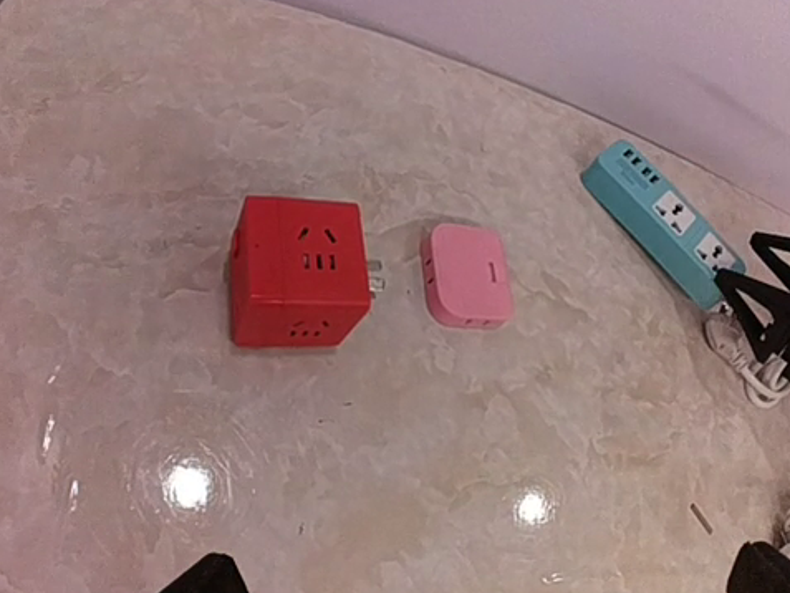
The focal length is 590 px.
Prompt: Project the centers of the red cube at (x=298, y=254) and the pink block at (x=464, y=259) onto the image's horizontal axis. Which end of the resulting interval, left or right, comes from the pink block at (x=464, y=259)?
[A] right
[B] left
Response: A

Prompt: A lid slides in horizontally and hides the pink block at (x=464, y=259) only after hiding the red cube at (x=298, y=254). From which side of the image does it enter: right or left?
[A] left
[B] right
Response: A

